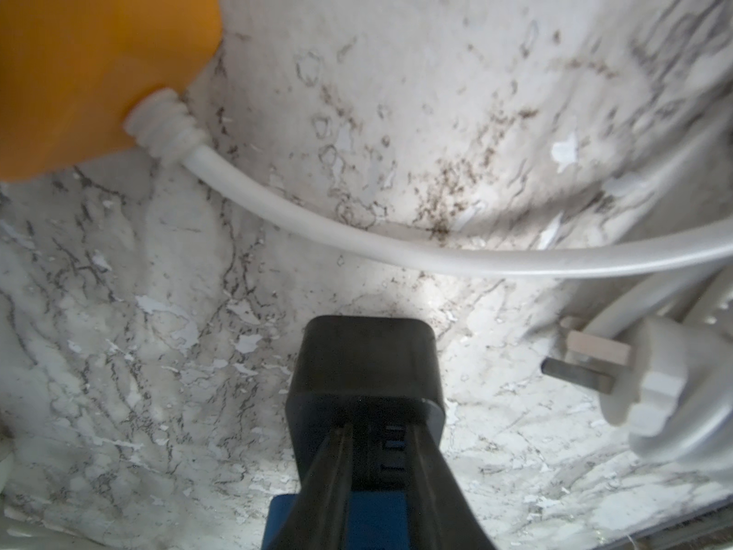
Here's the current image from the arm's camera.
in my own camera frame should I move up or down so I'm pointing straight at the black strip at (366, 360)
Up
